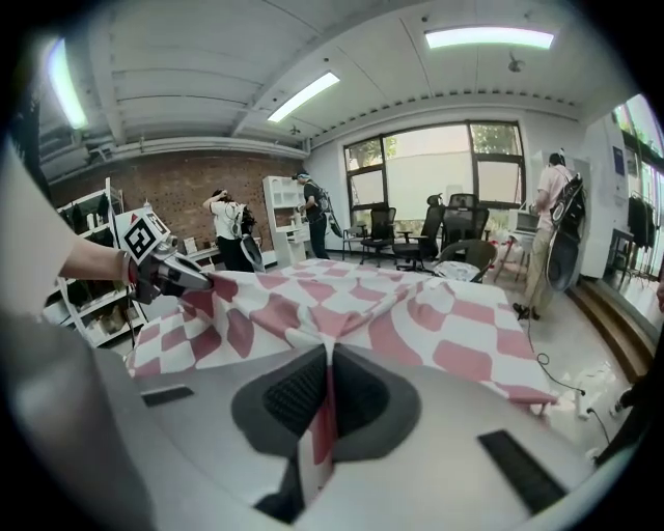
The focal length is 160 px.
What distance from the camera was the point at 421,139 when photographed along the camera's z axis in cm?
232.5

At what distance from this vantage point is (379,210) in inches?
112.43

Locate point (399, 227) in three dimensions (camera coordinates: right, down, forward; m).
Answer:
(1.441, -0.859, 3.233)

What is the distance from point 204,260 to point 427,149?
444.5 centimetres

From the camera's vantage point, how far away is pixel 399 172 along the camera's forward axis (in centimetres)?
283.6

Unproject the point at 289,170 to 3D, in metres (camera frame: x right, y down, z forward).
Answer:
(-1.127, -2.438, 3.515)

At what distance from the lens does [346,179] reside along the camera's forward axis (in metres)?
3.542

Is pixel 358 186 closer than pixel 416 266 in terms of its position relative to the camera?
No

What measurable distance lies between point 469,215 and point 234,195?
3.787m

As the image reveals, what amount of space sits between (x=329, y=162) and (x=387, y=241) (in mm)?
2498

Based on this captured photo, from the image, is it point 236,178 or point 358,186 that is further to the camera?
point 358,186

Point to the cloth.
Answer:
(353, 306)

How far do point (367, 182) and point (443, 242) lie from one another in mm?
2423

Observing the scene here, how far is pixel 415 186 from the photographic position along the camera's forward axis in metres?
2.749

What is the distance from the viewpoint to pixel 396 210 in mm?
3146

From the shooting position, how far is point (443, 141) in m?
2.104

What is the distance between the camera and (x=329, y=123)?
270.2cm

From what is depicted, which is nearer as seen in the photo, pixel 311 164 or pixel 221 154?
pixel 221 154
